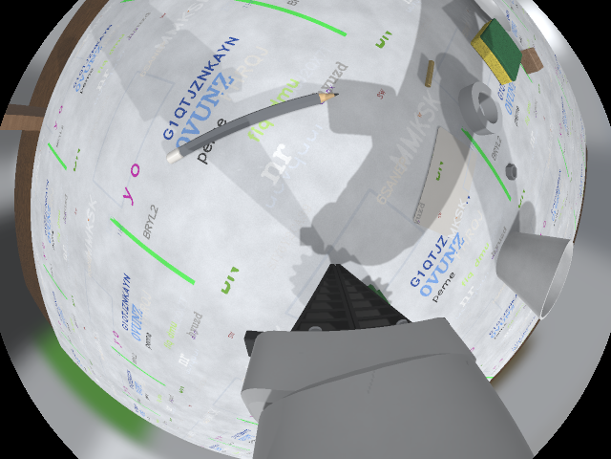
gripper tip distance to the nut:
0.220m
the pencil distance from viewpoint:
0.116m
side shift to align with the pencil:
0.059m left
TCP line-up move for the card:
0.097m right and 0.063m up
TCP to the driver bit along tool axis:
0.012m
